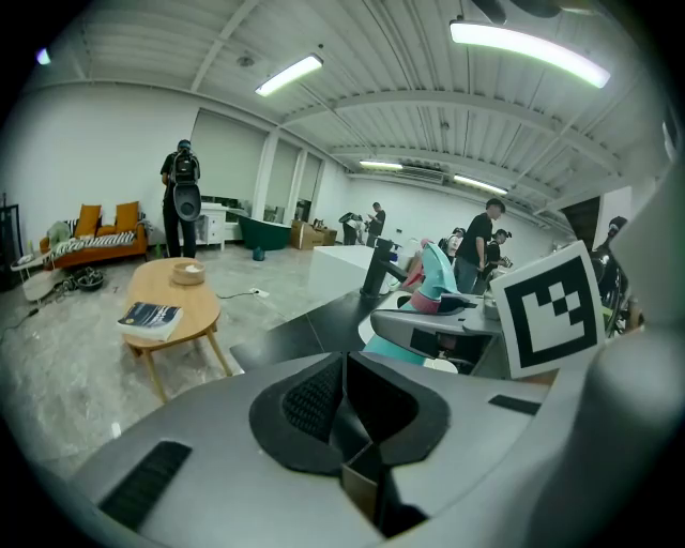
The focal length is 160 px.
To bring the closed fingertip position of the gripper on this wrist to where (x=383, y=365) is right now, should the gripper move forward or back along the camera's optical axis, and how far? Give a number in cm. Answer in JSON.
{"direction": "back", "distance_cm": 2.5}

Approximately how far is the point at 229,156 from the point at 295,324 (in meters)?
3.77

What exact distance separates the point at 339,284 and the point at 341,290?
0.07 meters

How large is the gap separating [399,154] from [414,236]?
84.33 inches

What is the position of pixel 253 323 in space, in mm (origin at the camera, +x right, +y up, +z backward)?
(-750, -419, -1216)

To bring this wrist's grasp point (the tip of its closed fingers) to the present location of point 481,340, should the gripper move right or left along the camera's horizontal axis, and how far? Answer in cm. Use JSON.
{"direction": "right", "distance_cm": 9.1}

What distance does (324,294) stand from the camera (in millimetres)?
1776

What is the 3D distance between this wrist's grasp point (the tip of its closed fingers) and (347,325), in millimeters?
233

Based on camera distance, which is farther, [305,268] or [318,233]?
[318,233]

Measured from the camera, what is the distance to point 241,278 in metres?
1.82

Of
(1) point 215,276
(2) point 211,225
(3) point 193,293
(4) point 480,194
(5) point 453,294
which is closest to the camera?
(5) point 453,294

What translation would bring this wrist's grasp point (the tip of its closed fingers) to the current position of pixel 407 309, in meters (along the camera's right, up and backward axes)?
(0.061, 0.014, -0.056)

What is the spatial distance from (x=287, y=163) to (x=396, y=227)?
338.1 cm

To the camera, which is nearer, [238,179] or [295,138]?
[238,179]

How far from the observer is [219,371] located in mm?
738

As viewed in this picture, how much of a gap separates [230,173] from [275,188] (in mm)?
1105

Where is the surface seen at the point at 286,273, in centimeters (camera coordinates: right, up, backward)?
(-83.8, 0.2, -230.9)

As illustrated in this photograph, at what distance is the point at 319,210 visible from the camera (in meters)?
4.62

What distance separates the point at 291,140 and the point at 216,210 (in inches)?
97.54

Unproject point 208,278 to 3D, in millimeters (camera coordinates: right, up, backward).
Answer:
(-1596, -62, -1588)

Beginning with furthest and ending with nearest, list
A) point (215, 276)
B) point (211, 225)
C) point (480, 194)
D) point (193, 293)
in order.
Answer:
point (480, 194)
point (211, 225)
point (215, 276)
point (193, 293)

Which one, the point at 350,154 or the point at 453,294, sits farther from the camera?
the point at 350,154

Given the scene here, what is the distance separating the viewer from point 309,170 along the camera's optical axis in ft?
12.99

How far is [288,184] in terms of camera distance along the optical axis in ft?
12.05

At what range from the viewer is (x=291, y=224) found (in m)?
3.76

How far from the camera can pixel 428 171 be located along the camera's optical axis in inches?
131.85

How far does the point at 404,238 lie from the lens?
439.4 centimetres
